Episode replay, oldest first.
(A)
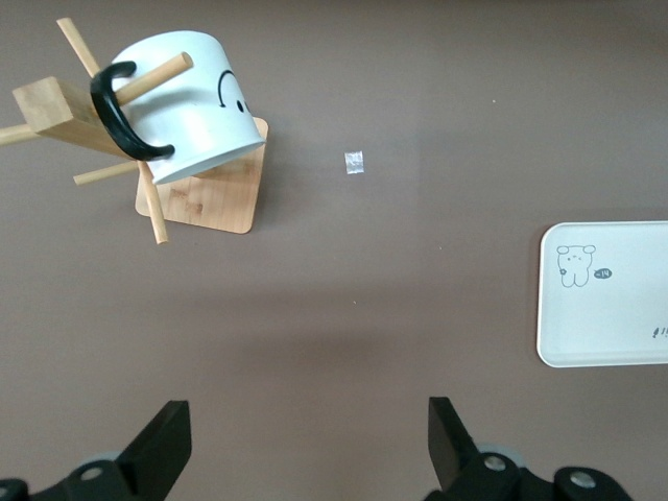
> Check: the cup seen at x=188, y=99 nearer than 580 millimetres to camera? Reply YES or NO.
YES
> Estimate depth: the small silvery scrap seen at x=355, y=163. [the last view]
About 571 millimetres
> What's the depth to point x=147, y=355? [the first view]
About 586 millimetres
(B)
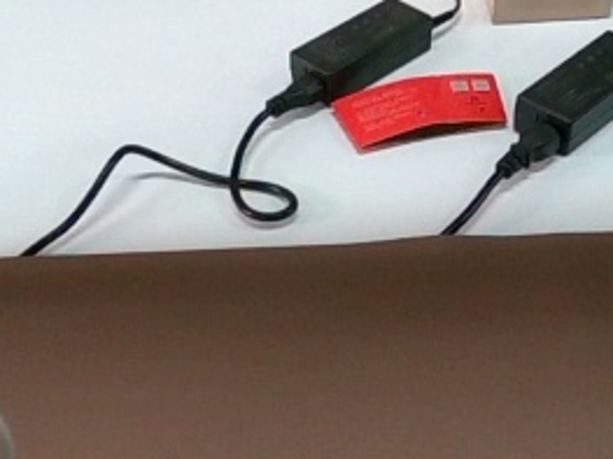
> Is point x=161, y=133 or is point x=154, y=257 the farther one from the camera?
Point x=161, y=133
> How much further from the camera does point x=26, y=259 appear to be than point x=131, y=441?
About 101 millimetres
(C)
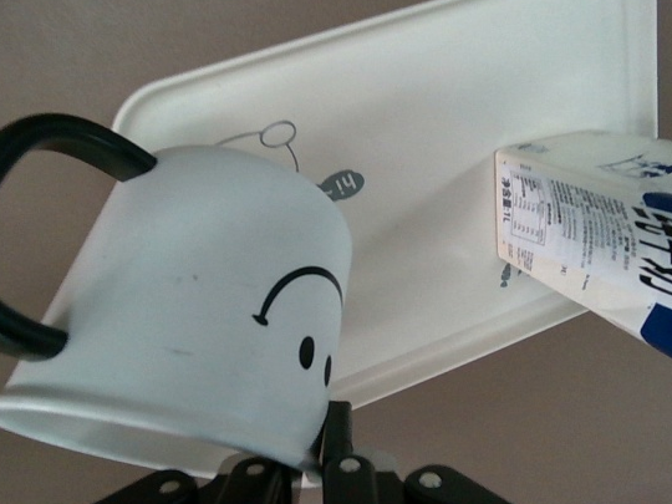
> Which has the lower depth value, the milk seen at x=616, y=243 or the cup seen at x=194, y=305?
The cup
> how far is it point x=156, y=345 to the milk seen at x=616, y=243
About 208 millimetres
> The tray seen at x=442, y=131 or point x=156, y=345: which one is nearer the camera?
Point x=156, y=345
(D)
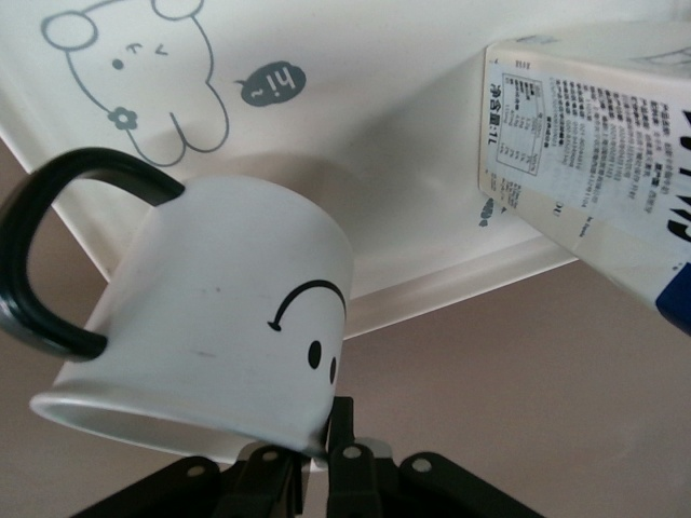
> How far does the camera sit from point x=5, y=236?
About 91 millimetres
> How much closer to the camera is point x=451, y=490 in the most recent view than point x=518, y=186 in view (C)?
174 millimetres
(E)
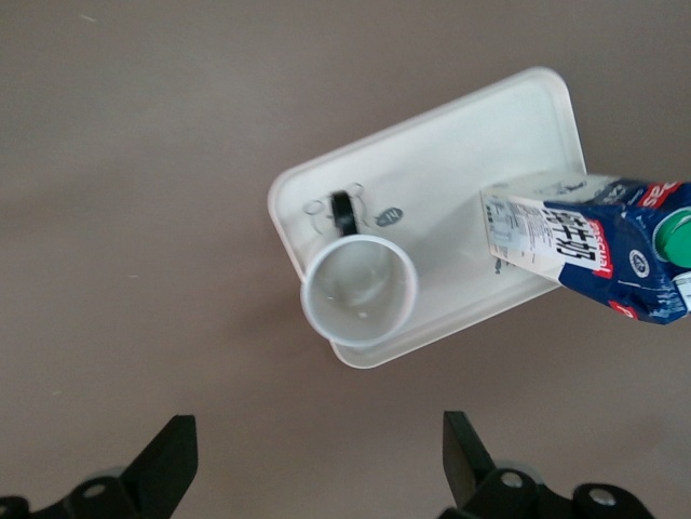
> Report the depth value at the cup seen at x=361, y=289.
About 429 millimetres
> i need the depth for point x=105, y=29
About 346 millimetres
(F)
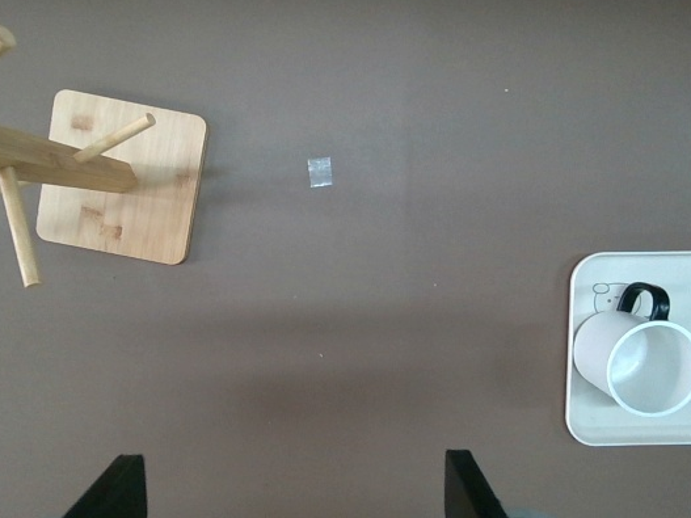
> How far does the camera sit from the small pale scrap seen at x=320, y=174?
About 548 millimetres
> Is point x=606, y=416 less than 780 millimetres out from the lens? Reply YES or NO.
YES
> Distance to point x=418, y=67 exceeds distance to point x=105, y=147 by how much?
About 159 millimetres
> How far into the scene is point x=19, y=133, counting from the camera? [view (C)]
About 104 millimetres
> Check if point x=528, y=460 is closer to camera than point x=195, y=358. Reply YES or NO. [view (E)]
NO
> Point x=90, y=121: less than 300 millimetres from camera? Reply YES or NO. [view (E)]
NO
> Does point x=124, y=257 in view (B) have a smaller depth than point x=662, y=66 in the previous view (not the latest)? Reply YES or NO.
NO
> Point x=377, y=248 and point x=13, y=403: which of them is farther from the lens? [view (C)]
Point x=377, y=248
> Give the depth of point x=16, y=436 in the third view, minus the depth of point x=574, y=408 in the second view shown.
-177 millimetres
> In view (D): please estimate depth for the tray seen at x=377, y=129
About 197 millimetres
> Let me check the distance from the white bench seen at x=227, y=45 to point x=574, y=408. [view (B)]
About 414 millimetres
